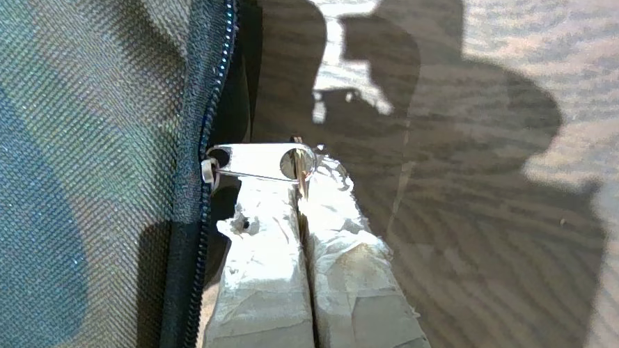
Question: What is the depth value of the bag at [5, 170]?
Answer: 111 mm

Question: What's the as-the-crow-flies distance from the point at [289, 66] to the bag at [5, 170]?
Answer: 193 mm

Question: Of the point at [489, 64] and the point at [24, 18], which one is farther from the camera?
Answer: the point at [489, 64]

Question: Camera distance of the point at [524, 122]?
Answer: 293 mm

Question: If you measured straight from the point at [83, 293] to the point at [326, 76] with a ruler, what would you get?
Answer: 200 mm

